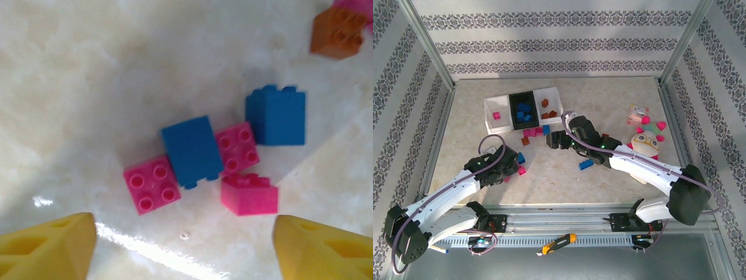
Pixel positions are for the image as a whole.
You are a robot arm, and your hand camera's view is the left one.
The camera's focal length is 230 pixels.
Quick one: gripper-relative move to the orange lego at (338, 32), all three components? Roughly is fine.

right by 12cm, then up by 7cm, then forward by 12cm

